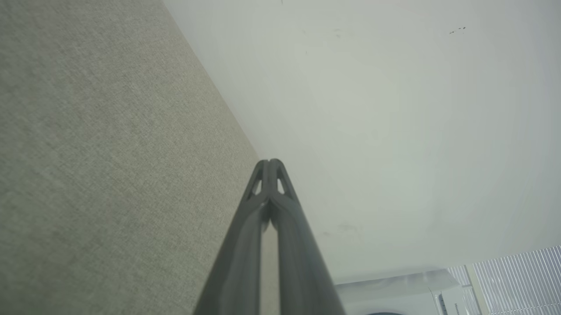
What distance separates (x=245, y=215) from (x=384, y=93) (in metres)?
0.589

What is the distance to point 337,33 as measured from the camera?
1.592ft

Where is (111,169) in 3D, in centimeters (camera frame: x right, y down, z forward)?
(-12.3, 1.5, 15.2)

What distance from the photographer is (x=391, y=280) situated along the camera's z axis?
1118mm

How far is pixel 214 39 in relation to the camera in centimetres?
50.1

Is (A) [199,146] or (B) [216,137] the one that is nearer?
(A) [199,146]

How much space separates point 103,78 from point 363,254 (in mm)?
1128

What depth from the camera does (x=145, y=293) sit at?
0.148m

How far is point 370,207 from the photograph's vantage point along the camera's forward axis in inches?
31.81

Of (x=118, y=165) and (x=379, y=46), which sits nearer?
(x=118, y=165)

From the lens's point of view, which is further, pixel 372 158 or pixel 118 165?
pixel 372 158

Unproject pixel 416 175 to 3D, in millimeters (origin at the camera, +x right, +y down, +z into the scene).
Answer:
(455, 88, 714)

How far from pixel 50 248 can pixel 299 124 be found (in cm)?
55.1

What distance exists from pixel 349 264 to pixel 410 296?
0.341 m

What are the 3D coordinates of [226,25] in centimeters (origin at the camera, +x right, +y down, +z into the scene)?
(-12.3, -28.2, 48.4)

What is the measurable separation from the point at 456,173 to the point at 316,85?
0.576 metres

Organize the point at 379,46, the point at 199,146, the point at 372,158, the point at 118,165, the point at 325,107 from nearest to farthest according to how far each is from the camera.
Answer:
the point at 118,165 → the point at 199,146 → the point at 379,46 → the point at 325,107 → the point at 372,158

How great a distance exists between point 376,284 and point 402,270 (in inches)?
6.60

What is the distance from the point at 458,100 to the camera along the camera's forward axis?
1.860 ft

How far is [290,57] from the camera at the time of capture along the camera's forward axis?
0.517 meters

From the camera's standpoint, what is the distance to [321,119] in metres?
0.607

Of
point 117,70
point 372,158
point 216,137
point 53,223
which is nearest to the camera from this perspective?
point 53,223

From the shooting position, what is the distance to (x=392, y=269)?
106.2 centimetres
